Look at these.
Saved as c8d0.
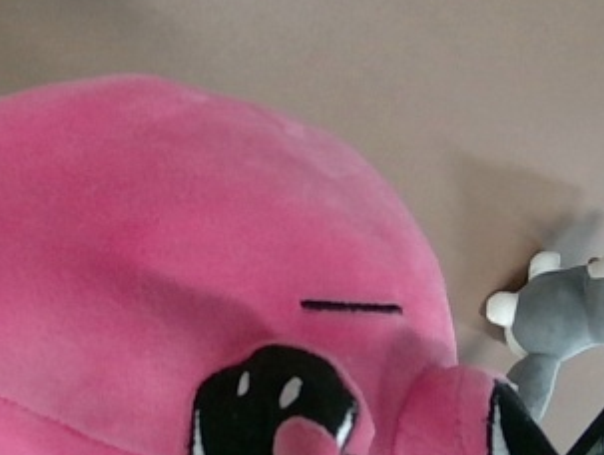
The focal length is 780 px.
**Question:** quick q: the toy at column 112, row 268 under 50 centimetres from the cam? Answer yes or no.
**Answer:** Yes.

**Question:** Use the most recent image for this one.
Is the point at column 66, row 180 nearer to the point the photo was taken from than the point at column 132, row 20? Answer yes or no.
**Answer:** Yes.

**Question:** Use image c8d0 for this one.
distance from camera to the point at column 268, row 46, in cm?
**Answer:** Roughly 58.2 centimetres.

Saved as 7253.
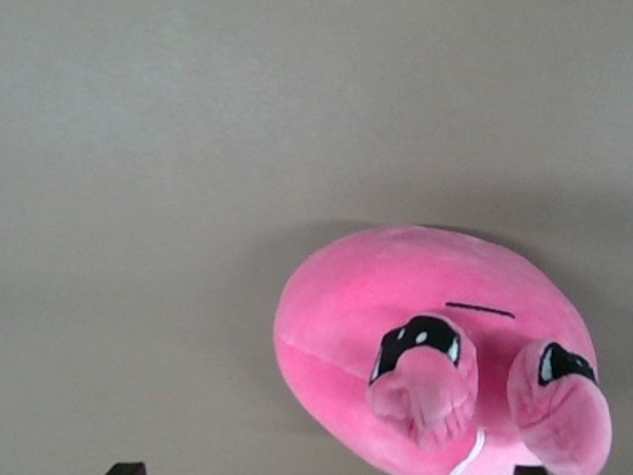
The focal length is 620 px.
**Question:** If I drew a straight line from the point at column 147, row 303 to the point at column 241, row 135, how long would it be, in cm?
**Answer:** Around 13.6 centimetres, point to point.

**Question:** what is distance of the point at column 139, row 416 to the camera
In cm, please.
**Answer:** Its depth is about 45.7 centimetres.

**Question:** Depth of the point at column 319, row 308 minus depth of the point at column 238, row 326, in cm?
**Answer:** Around -11.4 centimetres, I think.

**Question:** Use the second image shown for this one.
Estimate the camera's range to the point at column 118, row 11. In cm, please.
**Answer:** I'd say 41.7 centimetres.

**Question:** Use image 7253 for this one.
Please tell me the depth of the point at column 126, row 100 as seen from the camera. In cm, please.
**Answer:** Roughly 42.5 centimetres from the viewpoint.

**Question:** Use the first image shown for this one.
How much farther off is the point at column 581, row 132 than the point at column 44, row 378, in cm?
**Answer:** Estimated 62.6 centimetres.

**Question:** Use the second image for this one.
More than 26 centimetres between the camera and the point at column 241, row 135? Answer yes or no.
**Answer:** Yes.

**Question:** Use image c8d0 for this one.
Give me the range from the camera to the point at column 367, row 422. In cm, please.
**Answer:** Roughly 16.7 centimetres.

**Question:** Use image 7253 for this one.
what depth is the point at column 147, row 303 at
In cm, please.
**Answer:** Close to 44.4 centimetres.

